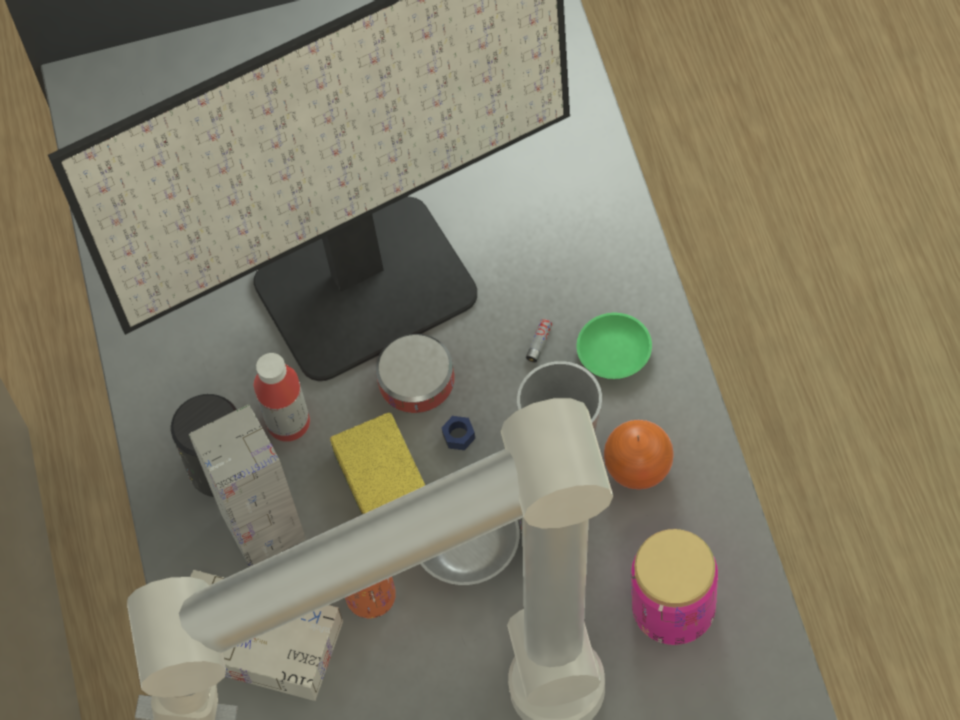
Q1. At what distance from the camera does the spot at pixel (447, 283) appear in cm? Number only.
A1. 253

Q2. What's the z-distance of the can at (415, 373) from the camera in cm? Number only.
A2. 244

Q3. How far away from the viewer does the nut at (456, 424) sit in cm? Number only.
A3. 244

Q4. Along the viewing direction, how far away is the battery at (539, 340) in cm? Number only.
A4. 248

